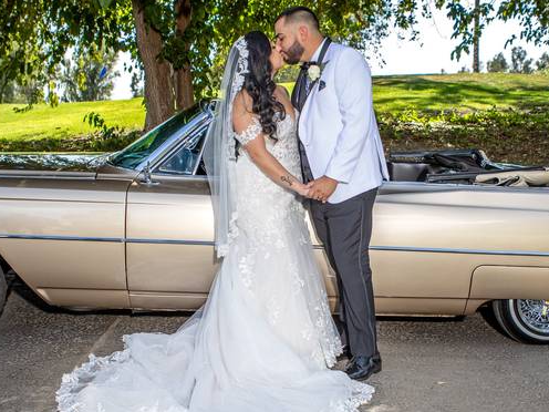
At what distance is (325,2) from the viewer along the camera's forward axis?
12.1m

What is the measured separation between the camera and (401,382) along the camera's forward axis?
4027 millimetres

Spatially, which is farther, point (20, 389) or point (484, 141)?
point (484, 141)

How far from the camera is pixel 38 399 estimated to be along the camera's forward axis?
12.7 ft

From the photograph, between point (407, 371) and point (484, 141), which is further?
point (484, 141)

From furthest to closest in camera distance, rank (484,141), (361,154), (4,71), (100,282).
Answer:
(484,141), (4,71), (100,282), (361,154)

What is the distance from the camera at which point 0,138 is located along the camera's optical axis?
17.1 meters

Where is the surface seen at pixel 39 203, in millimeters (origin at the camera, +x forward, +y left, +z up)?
(4500, 1434, 17)

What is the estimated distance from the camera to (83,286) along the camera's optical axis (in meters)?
4.55

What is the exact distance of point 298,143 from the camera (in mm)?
3991

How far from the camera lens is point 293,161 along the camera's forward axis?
3981mm

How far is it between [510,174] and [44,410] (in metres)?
3.09

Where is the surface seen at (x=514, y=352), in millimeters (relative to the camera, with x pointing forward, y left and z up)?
(4467, -1503, -919)

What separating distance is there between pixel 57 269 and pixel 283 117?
176 centimetres

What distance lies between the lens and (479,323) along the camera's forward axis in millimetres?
5006

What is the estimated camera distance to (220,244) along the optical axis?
13.4 ft

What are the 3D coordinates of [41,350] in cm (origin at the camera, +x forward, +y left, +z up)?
(456, 144, -90)

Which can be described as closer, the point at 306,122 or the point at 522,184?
the point at 306,122

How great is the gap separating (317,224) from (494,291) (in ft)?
3.87

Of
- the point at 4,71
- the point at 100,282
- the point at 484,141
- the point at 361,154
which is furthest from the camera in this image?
the point at 484,141

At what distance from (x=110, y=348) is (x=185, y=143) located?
1.37 meters

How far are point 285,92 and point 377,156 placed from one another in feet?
2.05

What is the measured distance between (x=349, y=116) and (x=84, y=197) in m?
1.75
